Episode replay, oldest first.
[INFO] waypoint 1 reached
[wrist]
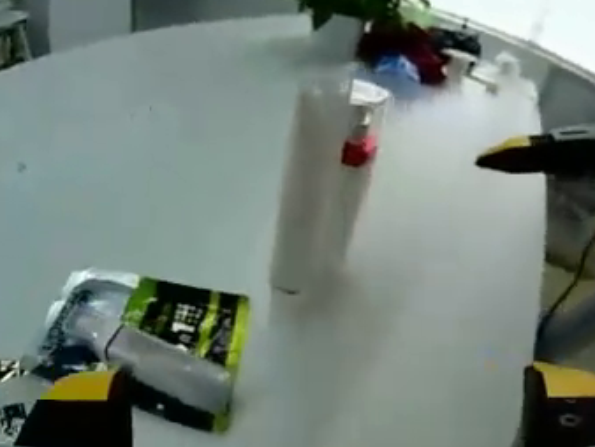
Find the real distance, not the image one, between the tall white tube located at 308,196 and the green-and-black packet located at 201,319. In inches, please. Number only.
5.2
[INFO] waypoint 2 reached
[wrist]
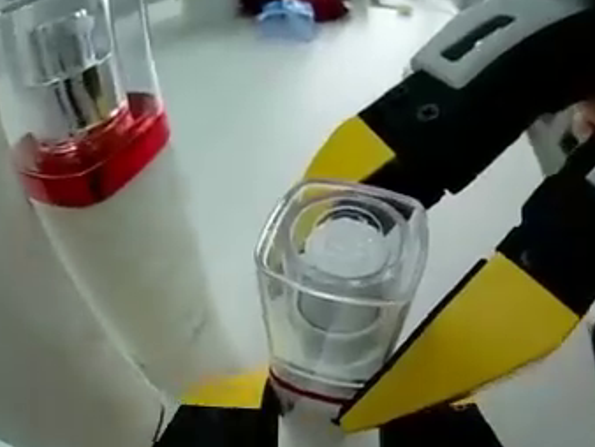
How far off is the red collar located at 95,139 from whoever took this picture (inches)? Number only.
2.9
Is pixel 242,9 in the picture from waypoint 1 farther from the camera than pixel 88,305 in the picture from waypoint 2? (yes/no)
yes
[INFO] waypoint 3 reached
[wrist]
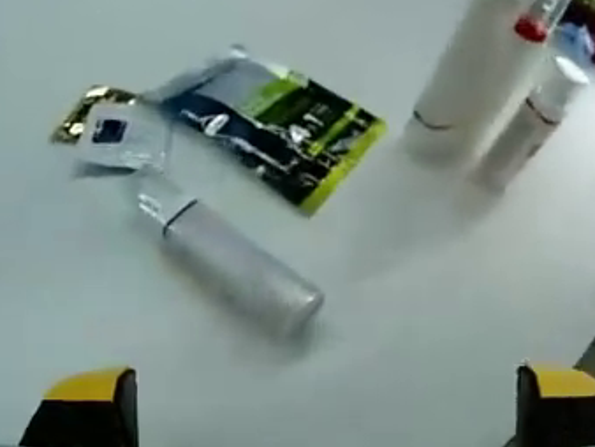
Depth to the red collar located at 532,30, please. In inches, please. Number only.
7.8
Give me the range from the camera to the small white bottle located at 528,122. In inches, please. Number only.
8.7
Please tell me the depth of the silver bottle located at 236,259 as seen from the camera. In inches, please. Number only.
6.9
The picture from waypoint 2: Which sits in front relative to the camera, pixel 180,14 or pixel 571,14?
pixel 571,14
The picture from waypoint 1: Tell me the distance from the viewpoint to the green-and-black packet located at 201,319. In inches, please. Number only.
10.7
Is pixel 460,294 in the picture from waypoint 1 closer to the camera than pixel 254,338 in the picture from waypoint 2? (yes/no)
no
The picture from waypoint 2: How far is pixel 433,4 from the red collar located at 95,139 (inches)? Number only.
55.3
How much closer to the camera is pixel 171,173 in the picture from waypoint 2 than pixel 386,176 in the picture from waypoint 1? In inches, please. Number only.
15.1
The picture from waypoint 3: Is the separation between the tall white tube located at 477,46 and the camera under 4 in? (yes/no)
no
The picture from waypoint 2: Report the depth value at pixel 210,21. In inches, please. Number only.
29.2
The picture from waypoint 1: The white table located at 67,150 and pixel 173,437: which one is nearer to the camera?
pixel 173,437
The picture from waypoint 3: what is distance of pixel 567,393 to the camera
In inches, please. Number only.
3.0
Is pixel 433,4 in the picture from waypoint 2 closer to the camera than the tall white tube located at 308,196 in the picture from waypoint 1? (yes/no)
no
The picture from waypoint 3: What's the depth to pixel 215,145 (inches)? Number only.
9.7
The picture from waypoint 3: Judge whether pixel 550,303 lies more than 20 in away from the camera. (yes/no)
no
